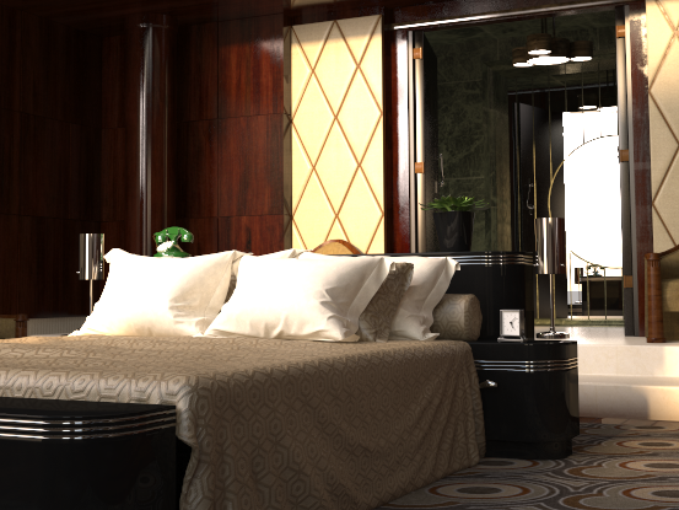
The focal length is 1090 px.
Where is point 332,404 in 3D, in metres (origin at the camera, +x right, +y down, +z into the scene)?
(-0.02, 0.34, 2.49)

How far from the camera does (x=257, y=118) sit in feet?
21.5

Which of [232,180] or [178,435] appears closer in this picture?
[178,435]

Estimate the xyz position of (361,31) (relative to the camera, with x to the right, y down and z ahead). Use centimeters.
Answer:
(13, -132, 638)

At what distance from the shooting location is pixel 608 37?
24.2ft

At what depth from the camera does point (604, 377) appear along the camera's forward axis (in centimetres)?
488

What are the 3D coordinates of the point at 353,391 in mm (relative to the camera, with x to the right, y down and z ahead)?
(31, 319, 2580)

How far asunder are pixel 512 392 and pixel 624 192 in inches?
110

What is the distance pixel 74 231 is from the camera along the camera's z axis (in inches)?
267

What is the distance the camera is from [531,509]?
2.66 metres

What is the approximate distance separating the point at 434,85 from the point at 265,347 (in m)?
4.34

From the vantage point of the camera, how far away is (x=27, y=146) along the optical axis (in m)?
6.40

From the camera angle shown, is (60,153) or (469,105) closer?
(60,153)

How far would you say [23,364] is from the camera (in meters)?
2.31

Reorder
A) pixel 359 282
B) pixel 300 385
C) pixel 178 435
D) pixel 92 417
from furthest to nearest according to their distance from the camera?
pixel 359 282 > pixel 300 385 > pixel 178 435 > pixel 92 417

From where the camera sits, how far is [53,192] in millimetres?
6613

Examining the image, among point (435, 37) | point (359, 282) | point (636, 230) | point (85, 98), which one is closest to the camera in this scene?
point (359, 282)

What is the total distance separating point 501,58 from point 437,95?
0.80 m

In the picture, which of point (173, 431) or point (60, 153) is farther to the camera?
point (60, 153)

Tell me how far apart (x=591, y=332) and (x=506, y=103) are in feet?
7.23

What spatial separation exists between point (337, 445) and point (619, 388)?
2.35 metres

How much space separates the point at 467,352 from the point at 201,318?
83 cm

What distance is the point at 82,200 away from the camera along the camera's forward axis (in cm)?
687
